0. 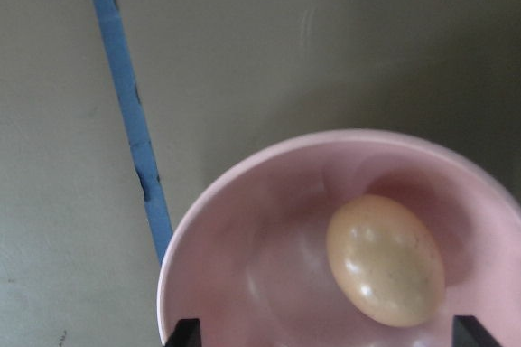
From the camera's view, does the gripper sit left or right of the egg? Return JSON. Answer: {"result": "left"}
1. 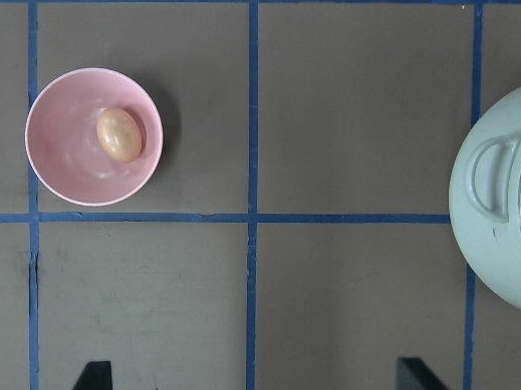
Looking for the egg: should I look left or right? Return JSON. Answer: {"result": "left"}
